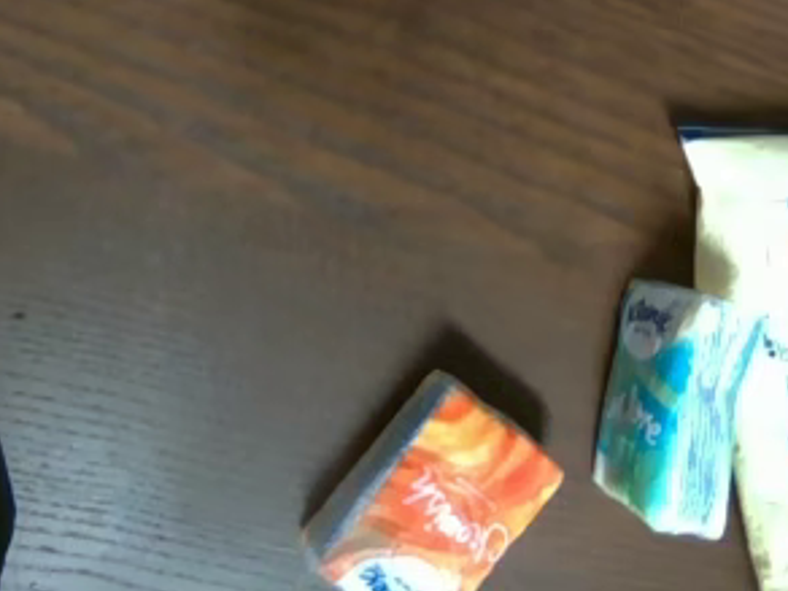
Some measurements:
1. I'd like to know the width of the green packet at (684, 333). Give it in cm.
4.5 cm
